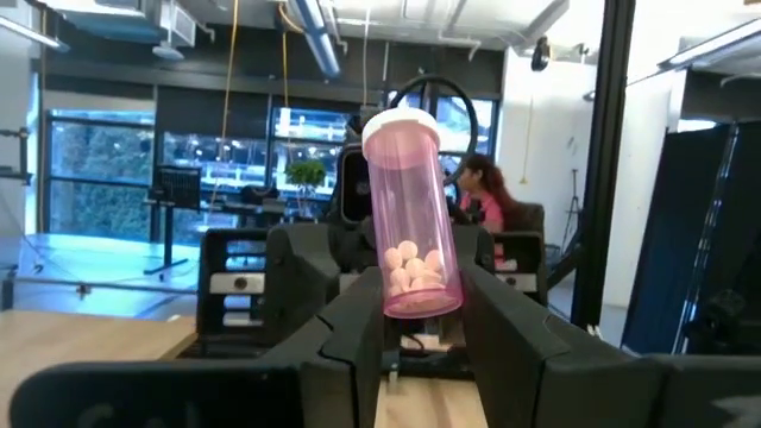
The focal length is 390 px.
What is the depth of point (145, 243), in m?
3.902
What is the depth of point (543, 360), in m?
0.059
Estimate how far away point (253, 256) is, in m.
0.204
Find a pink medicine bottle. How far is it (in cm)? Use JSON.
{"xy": [400, 134], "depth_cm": 11.7}
